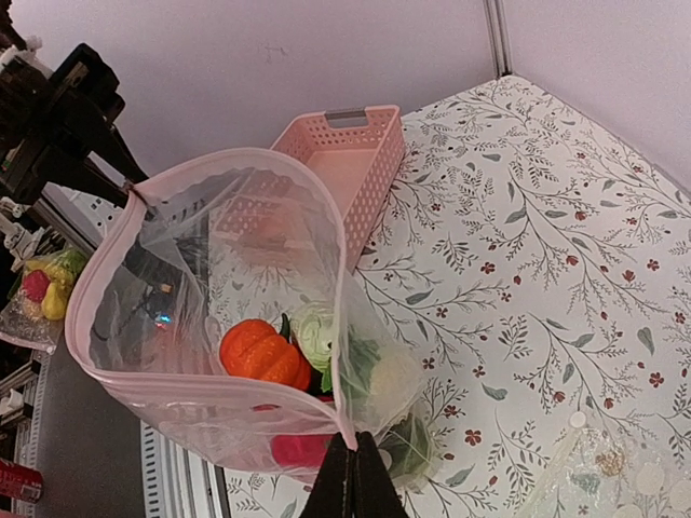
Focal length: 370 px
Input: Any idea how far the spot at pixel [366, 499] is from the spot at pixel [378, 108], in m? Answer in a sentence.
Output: In the real scene, the spot at pixel [366, 499] and the spot at pixel [378, 108] are separated by 0.583 m, point to point.
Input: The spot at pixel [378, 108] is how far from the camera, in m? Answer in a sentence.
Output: The z-distance from the camera to the spot at pixel [378, 108] is 0.565 m.
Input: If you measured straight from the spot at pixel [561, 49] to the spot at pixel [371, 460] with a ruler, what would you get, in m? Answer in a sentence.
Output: The segment joining the spot at pixel [561, 49] and the spot at pixel [371, 460] has a length of 0.704 m.
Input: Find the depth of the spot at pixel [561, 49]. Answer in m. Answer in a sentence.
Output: The distance from the camera to the spot at pixel [561, 49] is 0.503 m.
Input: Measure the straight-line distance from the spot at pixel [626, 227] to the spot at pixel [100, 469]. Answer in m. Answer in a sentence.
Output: The Euclidean distance from the spot at pixel [626, 227] to the spot at pixel [100, 469] measures 0.816 m.
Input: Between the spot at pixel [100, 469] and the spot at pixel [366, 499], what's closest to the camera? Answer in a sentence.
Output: Of the spot at pixel [100, 469] and the spot at pixel [366, 499], the one in front from the camera's view is the spot at pixel [366, 499].
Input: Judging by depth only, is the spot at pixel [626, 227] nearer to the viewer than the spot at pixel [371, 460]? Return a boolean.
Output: False
